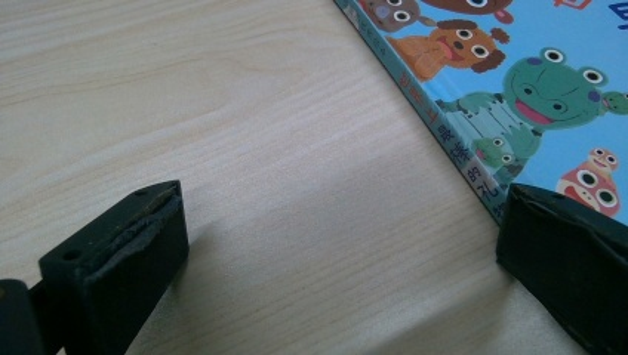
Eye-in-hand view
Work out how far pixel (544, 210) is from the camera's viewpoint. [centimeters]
I'd say 7.0 centimeters.
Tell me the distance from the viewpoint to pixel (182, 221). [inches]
About 3.2 inches from the camera.
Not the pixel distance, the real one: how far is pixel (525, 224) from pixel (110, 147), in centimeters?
About 13.0 centimeters.
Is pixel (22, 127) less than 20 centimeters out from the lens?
Yes
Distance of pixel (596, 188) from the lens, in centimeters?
Roughly 9.9 centimeters from the viewpoint.
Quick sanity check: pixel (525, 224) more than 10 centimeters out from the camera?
No
